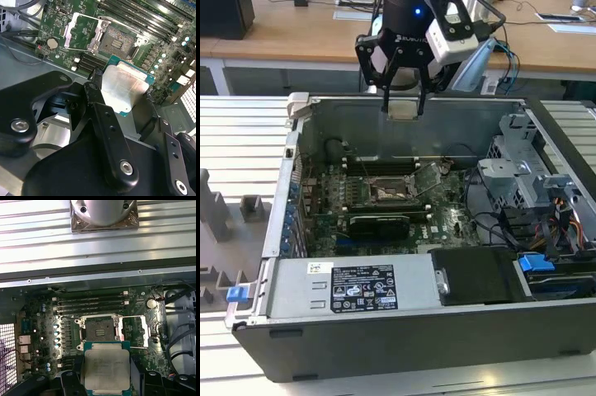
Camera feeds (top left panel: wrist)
1. Next: the spot at (28, 62) or the chip at (122, 88), which is closer to the camera? Format: JSON
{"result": "chip at (122, 88)"}
2. Next: the spot at (100, 121) or the spot at (87, 64), which is closer to the camera? Format: JSON
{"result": "spot at (100, 121)"}
3. Next: the spot at (32, 94) or the spot at (40, 19), which is closer to the camera? Format: JSON
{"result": "spot at (32, 94)"}
4. Next: the spot at (191, 153) or the spot at (122, 29), which is closer to the camera? Format: JSON
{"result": "spot at (191, 153)"}
5. The spot at (28, 62) from the chip at (122, 88), distance in m? Format: JSON
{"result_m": 0.238}
6. If you stretched a string from the spot at (32, 94) straight to the spot at (87, 64), how long would it be in m? Format: JSON
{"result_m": 0.265}
